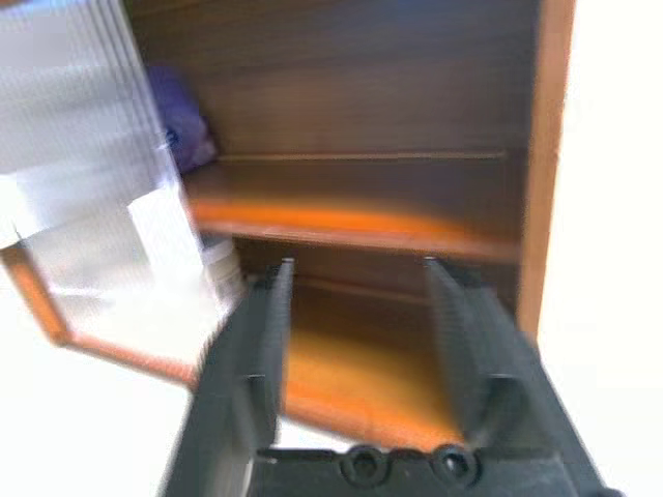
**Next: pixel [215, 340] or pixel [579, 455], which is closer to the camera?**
Pixel [579, 455].

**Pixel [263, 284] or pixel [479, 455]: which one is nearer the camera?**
Pixel [479, 455].

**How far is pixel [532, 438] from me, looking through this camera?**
7.0 centimetres.

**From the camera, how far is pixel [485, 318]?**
8.4 centimetres.

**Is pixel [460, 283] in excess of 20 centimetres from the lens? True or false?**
False.

